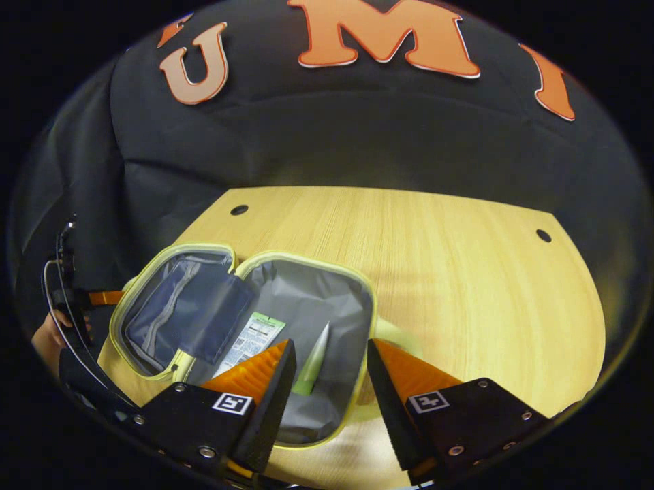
Question: Straight-line distance, the surface at (456, 143) to the table at (434, 272)?
Answer: Taking depth into account, the surface at (456, 143) and the table at (434, 272) are 327 millimeters apart.

Question: Straight-line distance, the suitcase at (242, 327) to the tube at (313, 357)?
Answer: Taking depth into account, the suitcase at (242, 327) and the tube at (313, 357) are 114 millimeters apart.

Question: Straight-line distance, the surface at (214, 169) to the surface at (217, 246)?
Answer: Taking depth into account, the surface at (214, 169) and the surface at (217, 246) are 412 millimeters apart.

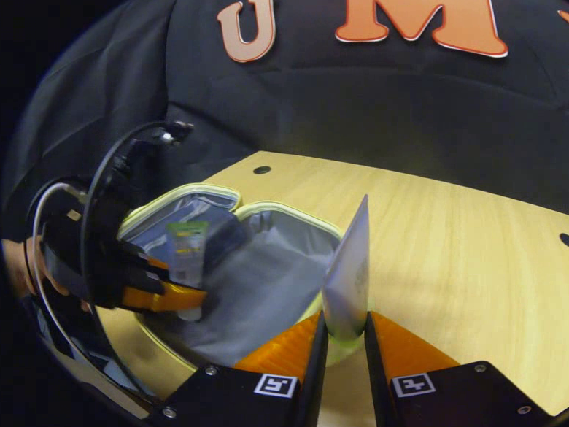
Question: Straight-line distance, the suitcase at (288, 210) to the surface at (392, 255)?
Answer: Taking depth into account, the suitcase at (288, 210) and the surface at (392, 255) are 189 millimeters apart.

Question: Straight-line distance, the wooden table at (493, 274) to the surface at (502, 194)?
Answer: Taking depth into account, the wooden table at (493, 274) and the surface at (502, 194) are 295 millimeters apart.

Question: Straight-line distance, the surface at (455, 93) to the surface at (489, 322)?
Answer: Taking depth into account, the surface at (455, 93) and the surface at (489, 322) are 480 millimeters apart.

